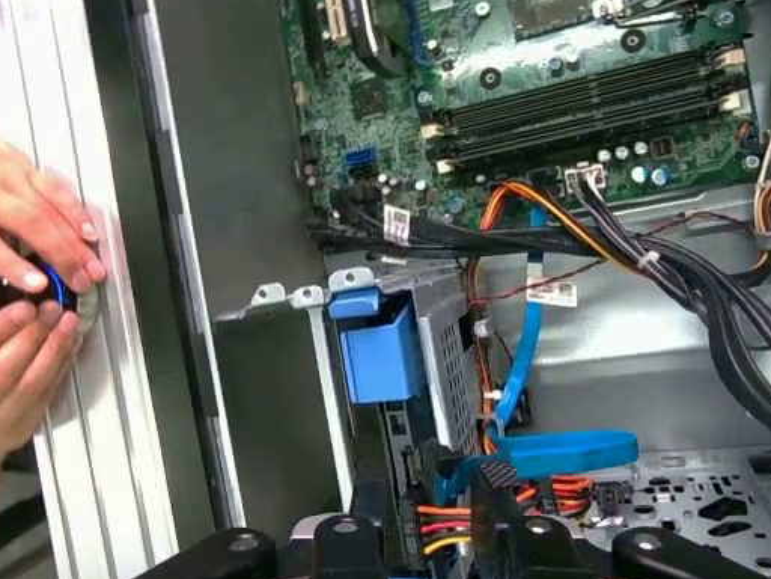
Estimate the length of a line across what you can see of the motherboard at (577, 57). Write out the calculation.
Real span ≈ 24.9 cm
Endpoints: (289, 57), (746, 57)
Apparent span = 746 - 289 = 457 px
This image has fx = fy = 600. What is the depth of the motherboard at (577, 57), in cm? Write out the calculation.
Depth = focal length · real span / apparent span = 600 · 24.9 / 457 = 32.7 cm
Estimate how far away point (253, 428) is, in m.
0.268
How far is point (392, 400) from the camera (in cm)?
21.4
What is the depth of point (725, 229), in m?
0.308
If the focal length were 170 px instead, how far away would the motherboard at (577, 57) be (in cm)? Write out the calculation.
Depth = focal length · real span / apparent span = 170 · 24.9 / 457 = 9.3 cm
